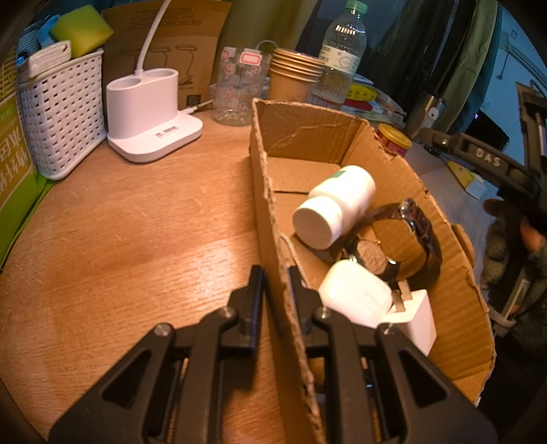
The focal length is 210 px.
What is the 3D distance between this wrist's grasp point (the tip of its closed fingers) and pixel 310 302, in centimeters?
4.9

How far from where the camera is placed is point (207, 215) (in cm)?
15.7

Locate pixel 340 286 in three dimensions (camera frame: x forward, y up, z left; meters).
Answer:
(0.118, -0.040, -0.042)

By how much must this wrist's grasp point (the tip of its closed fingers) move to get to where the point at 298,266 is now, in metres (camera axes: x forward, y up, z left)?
(0.014, 0.002, -0.020)

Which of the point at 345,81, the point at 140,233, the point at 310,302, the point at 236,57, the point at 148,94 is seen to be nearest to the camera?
the point at 310,302

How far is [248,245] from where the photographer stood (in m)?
0.150

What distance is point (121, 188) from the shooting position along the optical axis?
150 millimetres

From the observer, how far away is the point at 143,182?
161mm

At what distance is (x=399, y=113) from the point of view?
49.3 cm

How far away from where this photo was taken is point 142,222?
0.137 m

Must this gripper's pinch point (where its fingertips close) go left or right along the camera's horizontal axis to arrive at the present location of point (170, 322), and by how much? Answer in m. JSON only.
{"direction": "left", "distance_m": 0.059}

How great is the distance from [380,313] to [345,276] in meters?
0.034

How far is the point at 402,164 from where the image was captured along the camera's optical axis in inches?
5.96

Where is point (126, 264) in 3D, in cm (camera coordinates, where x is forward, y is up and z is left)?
(11.4, -3.0, 9.7)

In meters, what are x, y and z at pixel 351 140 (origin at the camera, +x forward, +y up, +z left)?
(0.214, 0.090, -0.090)

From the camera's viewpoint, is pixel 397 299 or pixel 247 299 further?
pixel 397 299

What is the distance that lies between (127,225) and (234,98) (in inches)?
7.52

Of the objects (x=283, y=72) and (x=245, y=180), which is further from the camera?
(x=283, y=72)

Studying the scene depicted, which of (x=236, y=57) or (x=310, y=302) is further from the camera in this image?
(x=236, y=57)

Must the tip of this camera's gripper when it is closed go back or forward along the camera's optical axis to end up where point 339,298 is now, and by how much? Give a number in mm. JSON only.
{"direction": "back", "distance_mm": 18}

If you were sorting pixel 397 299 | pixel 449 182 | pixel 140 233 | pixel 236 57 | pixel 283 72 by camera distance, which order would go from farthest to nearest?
1. pixel 449 182
2. pixel 283 72
3. pixel 236 57
4. pixel 140 233
5. pixel 397 299

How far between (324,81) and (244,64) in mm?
129

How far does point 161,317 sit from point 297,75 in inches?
11.28

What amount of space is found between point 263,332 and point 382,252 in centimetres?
11.5

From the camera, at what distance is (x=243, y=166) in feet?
0.673

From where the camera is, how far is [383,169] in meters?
0.174

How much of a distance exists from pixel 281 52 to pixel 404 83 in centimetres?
85.5
